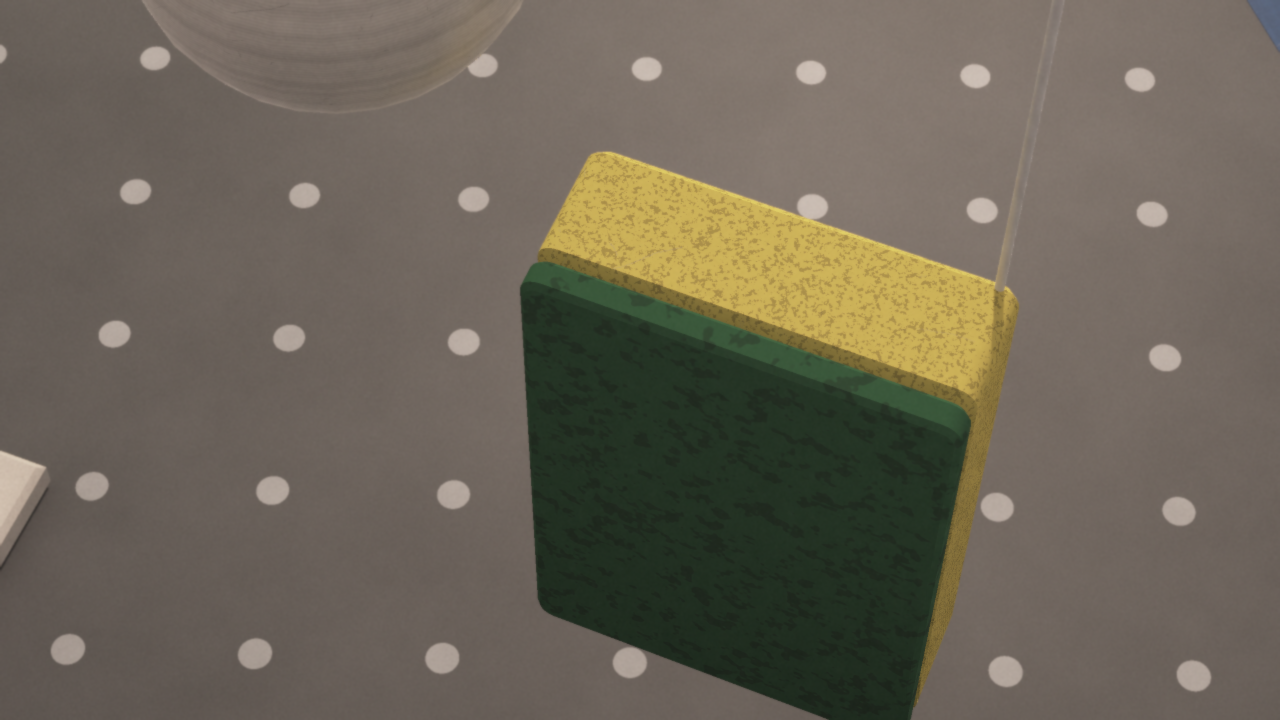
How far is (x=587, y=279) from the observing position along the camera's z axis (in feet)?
1.445

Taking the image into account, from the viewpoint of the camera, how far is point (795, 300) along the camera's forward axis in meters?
0.438

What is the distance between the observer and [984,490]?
0.854 meters

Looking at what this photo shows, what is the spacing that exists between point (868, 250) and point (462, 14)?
80mm

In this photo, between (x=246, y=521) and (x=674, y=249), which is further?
(x=246, y=521)

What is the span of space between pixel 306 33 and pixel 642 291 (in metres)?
0.074

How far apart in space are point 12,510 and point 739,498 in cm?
42.1

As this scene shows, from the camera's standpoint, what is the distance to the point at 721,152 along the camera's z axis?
0.922m

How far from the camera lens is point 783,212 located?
44.8cm

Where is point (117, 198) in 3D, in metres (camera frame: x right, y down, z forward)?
(-0.171, -0.053, 0.911)

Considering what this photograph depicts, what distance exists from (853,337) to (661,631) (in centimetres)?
10.7

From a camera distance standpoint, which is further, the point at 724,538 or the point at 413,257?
the point at 413,257

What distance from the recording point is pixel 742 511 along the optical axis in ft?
1.548

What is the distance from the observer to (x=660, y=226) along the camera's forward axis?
1.463ft

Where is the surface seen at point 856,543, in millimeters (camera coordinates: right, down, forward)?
(36, 31, 465)

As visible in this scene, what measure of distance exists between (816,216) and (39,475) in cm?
26.1

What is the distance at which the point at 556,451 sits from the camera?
1.578ft

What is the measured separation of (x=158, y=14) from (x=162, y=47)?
545 millimetres

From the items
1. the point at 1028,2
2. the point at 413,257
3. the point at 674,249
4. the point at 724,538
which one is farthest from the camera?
the point at 1028,2

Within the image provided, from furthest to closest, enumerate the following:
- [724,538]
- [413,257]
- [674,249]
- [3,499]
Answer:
1. [413,257]
2. [3,499]
3. [724,538]
4. [674,249]

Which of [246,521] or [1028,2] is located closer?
[246,521]

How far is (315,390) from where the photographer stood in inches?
34.32

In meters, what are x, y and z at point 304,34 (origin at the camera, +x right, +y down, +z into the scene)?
(-0.048, -0.046, 0.398)
